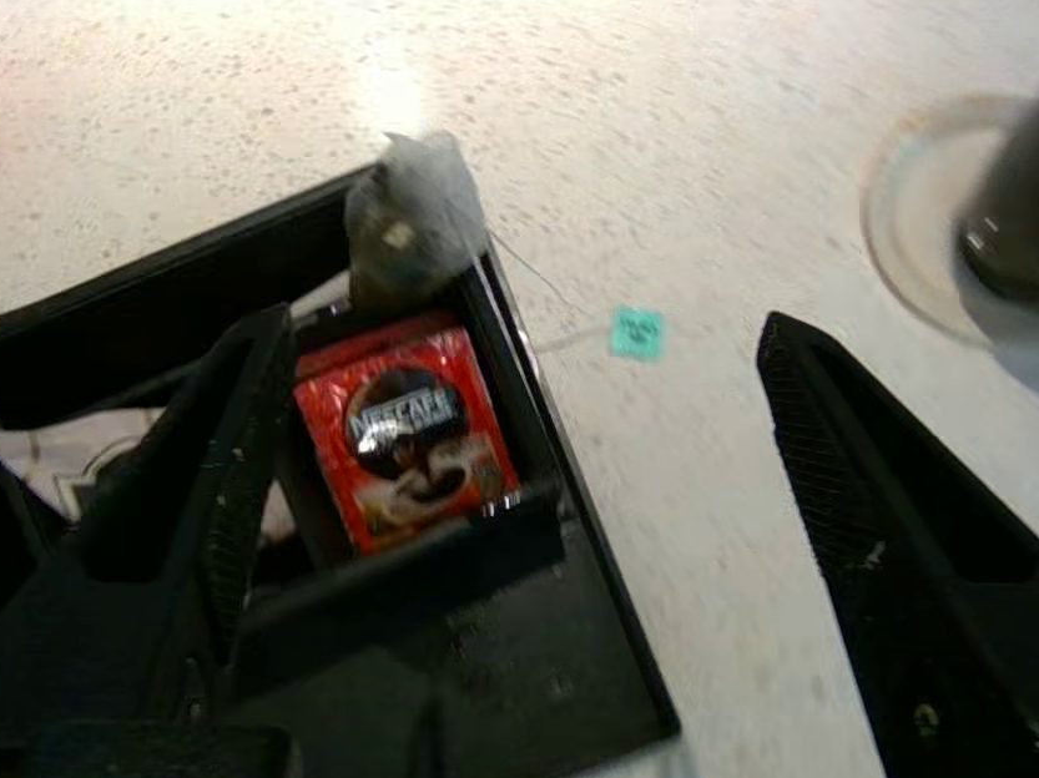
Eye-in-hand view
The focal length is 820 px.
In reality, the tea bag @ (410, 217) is 4.2 centimeters wide.
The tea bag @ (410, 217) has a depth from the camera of 24.2 centimeters.
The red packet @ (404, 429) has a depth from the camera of 29.2 centimeters.
